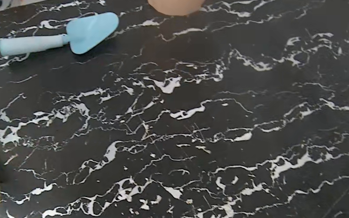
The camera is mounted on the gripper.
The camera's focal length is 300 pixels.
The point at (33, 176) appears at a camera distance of 15 inches.
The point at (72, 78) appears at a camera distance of 18 inches.
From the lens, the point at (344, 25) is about 23 inches away.
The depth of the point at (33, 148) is 16 inches.
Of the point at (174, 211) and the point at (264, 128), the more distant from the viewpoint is the point at (264, 128).
